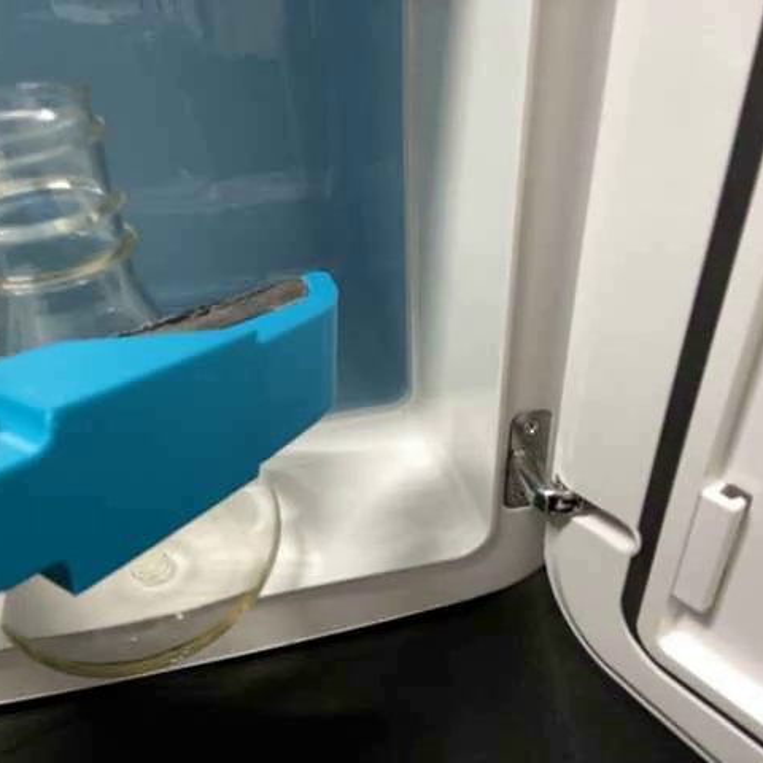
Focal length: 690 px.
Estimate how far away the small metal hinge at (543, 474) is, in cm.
18.9
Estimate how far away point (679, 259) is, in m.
0.136
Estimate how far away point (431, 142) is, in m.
0.200
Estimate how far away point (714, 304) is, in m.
0.133
